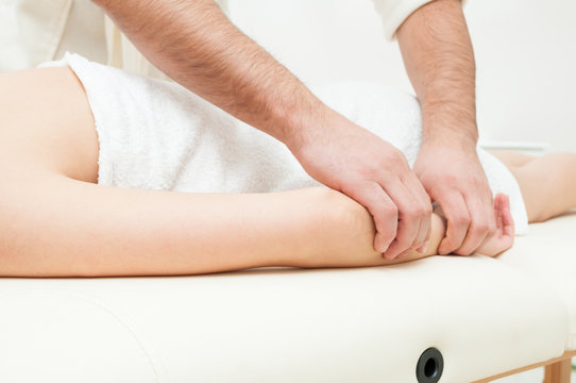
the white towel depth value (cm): 126.8
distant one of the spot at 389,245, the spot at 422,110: spot at 422,110
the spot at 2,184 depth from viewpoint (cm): 102.9
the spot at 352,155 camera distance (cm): 117.9
